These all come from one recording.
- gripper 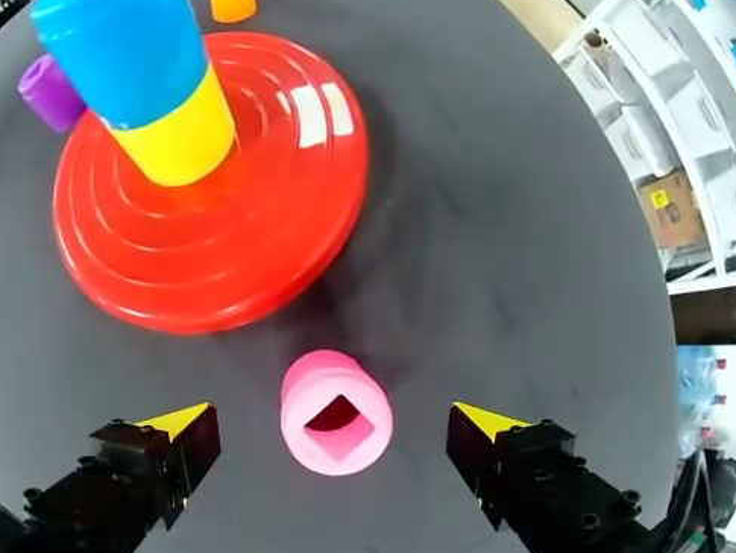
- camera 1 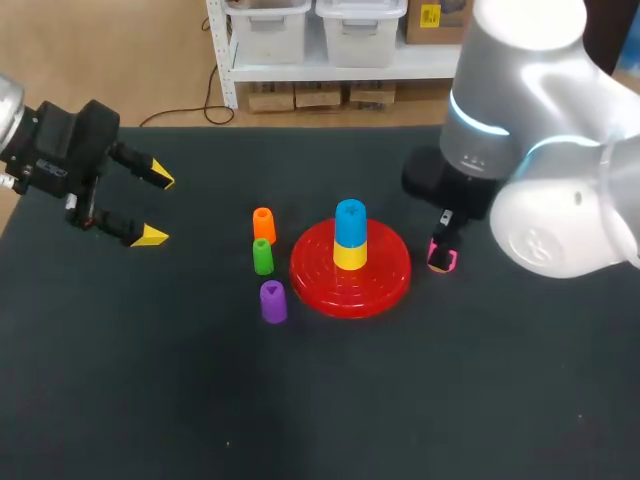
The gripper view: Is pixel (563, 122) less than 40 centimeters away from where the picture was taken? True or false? true
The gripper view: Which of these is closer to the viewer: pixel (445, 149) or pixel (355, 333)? pixel (355, 333)
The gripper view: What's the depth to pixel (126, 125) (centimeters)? 7.4 centimeters
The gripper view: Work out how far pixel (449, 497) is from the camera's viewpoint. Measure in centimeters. 14.2 centimeters
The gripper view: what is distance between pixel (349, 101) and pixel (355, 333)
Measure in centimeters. 11.1 centimeters
